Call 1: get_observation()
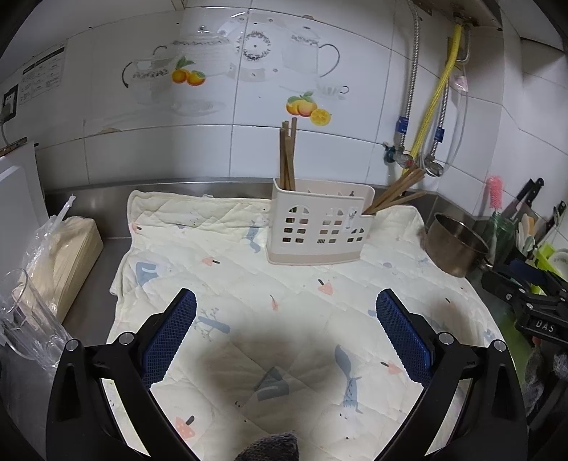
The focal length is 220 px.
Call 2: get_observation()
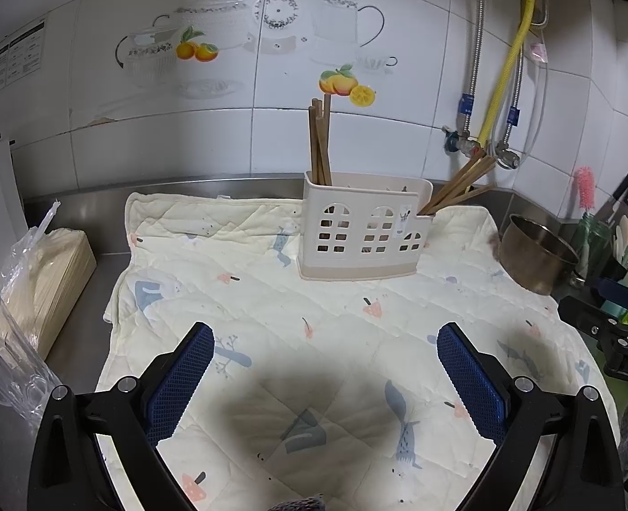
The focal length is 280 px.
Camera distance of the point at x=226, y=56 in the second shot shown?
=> 0.317m.
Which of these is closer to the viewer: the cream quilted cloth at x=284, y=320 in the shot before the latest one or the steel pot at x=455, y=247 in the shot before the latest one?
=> The cream quilted cloth.
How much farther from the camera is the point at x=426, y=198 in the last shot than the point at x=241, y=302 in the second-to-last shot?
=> 0.088m.
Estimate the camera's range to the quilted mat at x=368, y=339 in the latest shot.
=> 0.316m.
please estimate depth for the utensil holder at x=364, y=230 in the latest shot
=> 0.365m.
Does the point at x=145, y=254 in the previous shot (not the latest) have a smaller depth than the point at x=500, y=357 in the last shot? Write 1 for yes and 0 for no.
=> 0
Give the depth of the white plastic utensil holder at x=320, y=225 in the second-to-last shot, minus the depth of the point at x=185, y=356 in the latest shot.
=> 0.288m.
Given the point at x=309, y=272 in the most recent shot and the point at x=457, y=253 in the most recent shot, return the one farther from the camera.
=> The point at x=457, y=253 in the most recent shot.
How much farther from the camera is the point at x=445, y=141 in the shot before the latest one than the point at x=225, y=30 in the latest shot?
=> 0.233m.
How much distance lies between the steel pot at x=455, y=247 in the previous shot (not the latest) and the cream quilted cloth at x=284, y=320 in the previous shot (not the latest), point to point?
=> 0.408m.
